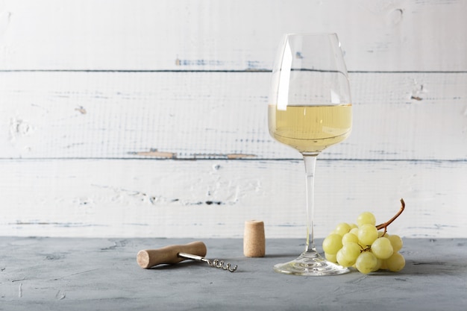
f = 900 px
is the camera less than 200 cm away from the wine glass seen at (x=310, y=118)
Yes
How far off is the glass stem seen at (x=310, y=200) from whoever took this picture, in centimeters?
88.7
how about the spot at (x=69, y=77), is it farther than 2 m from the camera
No
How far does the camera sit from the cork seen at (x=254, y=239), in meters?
0.962
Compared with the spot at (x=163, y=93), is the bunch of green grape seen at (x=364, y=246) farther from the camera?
No
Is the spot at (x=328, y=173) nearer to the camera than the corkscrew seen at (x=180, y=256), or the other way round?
corkscrew seen at (x=180, y=256)
